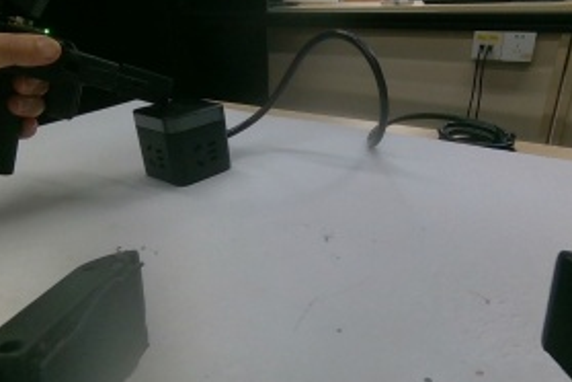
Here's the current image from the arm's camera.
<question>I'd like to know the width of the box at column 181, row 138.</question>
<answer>7.2 centimeters</answer>
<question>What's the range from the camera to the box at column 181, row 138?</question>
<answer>35.1 centimeters</answer>
